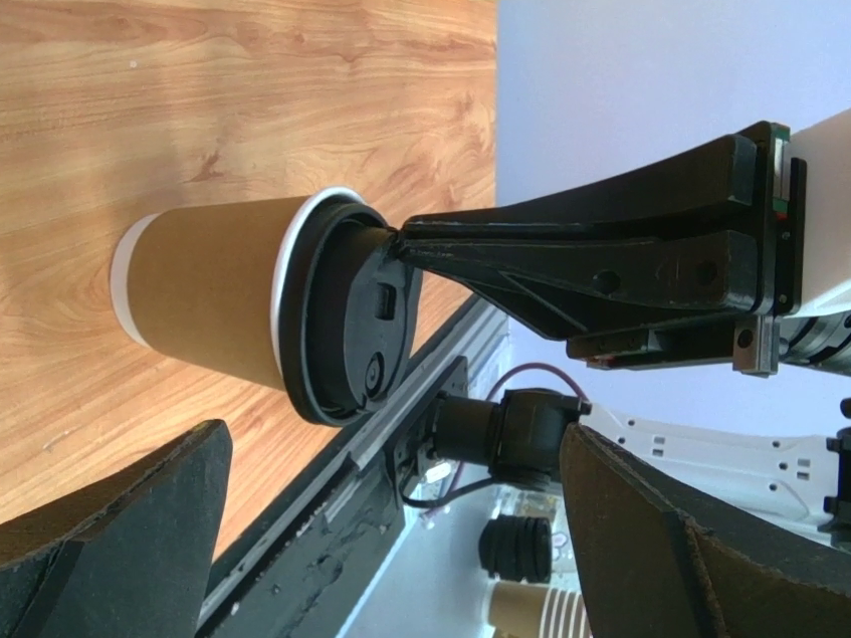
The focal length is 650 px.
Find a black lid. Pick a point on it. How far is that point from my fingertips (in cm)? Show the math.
Where the fingertips would meet: pixel (394, 440), depth ≈ 14.9 cm
Black lid: pixel (351, 288), depth ≈ 22.7 cm
Forward = object depth − fingertip depth = 22.7 − 14.9 = 7.8 cm
Right of the fingertips ≈ -1.5 cm
Down from the fingertips ≈ -4.3 cm
Total distance = √(forward² + right² + down²) = √(7.8² + (-1.5)² + (-4.3)²) = 9.0 cm
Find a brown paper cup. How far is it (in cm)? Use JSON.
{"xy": [203, 256], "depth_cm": 24.2}
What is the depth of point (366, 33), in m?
0.443
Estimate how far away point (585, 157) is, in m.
0.756
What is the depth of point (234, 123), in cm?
33.0
